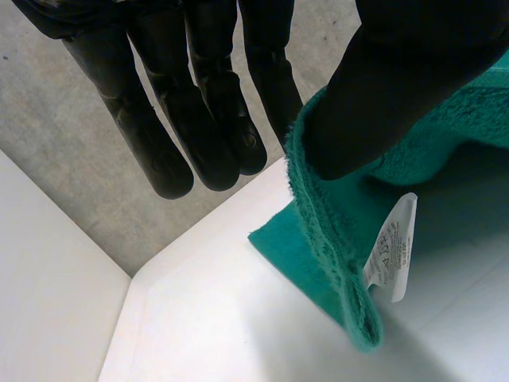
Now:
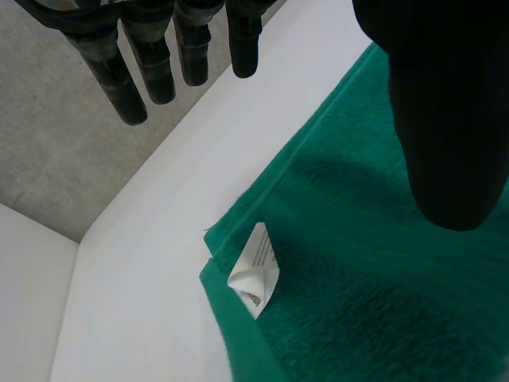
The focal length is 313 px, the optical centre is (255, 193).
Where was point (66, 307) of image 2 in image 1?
[112, 339]
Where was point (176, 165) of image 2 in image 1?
[241, 225]
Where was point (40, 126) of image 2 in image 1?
[129, 167]
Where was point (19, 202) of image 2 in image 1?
[93, 229]
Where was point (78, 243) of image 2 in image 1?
[131, 277]
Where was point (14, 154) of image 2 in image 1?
[102, 187]
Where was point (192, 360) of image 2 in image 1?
out of view
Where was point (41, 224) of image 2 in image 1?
[105, 253]
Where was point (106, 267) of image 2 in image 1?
[160, 310]
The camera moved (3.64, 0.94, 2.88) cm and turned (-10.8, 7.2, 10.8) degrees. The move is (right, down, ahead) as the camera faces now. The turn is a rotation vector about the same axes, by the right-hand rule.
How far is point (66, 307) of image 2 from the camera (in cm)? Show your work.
Same point in image 1: (112, 339)
Lens distortion: small
With the camera's turn undone = (112, 339) rotated by (10.8, -7.2, -10.8) degrees = (100, 306)
Parallax in x = 100 − 66 = 34 px
Pixels from centre = 100 − 255 = -155 px
Depth = (focal length × move right − pixels from centre × move ahead) ÷ parallax = (313 × 3.64 − (-155) × 2.88) ÷ 34 = (1139.32 − (-446.4)) ÷ 34 = 1585.72 ÷ 34 = 46.6 cm
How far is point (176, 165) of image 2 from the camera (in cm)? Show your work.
Same point in image 1: (241, 225)
Lens distortion: small
With the camera's turn undone = (241, 225) rotated by (10.8, -7.2, -10.8) degrees = (202, 172)
Parallax in x = 202 − 176 = 26 px
Pixels from centre = 202 − 255 = -53 px
Depth = (focal length × move right − pixels from centre × move ahead) ÷ parallax = (313 × 3.64 − (-53) × 2.88) ÷ 26 = (1139.32 − (-152.64)) ÷ 26 = 1291.96 ÷ 26 = 49.7 cm
